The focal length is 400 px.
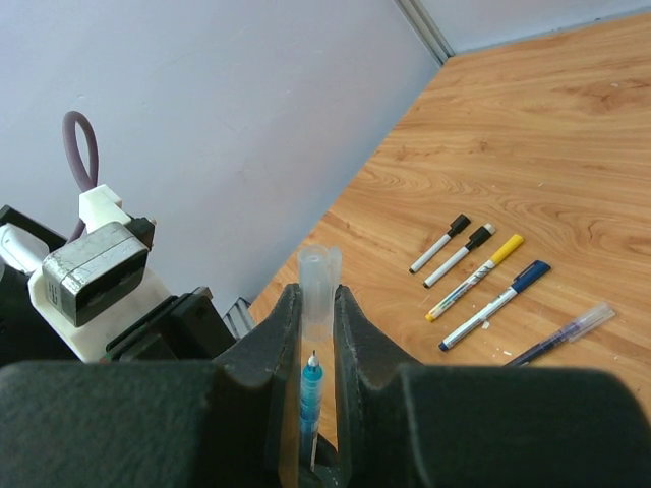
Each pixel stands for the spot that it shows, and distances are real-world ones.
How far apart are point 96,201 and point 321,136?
689 millimetres

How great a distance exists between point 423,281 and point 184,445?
51.0 centimetres

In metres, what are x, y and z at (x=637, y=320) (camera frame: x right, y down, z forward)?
(0.259, 0.065, 0.322)

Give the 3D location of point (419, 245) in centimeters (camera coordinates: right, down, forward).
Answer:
(13.9, 0.6, 56.8)

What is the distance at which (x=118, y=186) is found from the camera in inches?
28.68

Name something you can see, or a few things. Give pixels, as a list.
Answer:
- short clear pen cap (317,277)

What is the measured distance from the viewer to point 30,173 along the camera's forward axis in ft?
2.198

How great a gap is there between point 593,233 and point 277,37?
0.652 m

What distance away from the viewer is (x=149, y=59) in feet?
2.280

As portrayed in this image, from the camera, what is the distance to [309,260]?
0.136m

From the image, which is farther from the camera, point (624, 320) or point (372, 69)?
point (372, 69)

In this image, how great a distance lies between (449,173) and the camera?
62.2 centimetres

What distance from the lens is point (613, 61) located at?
516 millimetres

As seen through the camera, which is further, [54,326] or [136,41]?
[136,41]

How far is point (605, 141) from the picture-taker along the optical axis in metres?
0.450

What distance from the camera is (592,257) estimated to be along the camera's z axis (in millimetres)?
379

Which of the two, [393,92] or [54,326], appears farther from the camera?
[393,92]

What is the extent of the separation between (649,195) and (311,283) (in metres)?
0.403
